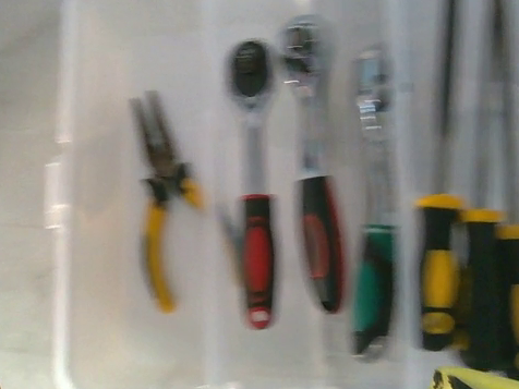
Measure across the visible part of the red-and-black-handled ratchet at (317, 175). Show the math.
Physical span ≈ 14.7 cm
Edge pixels: (301, 17), (332, 312)
Span in pixels = sqrt((332 - 301)^2 + (312 - 17)^2) = 297 px
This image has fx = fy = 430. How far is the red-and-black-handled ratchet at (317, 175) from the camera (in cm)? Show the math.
Depth = focal length * physical span / span in pixels = 430 * 14.7 / 297 = 21.3 cm
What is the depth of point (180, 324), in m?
0.307
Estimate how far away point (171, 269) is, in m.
0.312
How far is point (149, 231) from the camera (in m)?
0.311
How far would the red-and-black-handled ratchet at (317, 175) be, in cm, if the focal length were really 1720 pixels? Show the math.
Depth = focal length * physical span / span in pixels = 1720 * 14.7 / 297 = 85.1 cm
